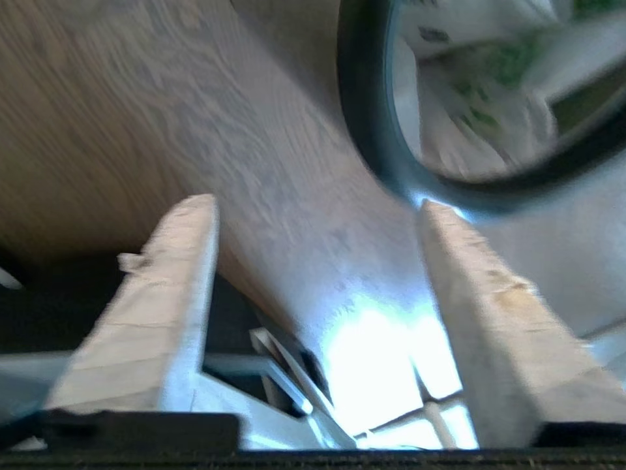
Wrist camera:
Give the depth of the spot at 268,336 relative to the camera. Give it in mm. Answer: 619 mm
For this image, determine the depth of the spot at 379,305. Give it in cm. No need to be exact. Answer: 81 cm
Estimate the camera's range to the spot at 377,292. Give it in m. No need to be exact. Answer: 0.79 m
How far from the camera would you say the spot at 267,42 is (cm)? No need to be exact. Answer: 48 cm
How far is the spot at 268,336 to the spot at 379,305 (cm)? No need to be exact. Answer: 27 cm
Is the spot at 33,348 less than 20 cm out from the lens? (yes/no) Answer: no
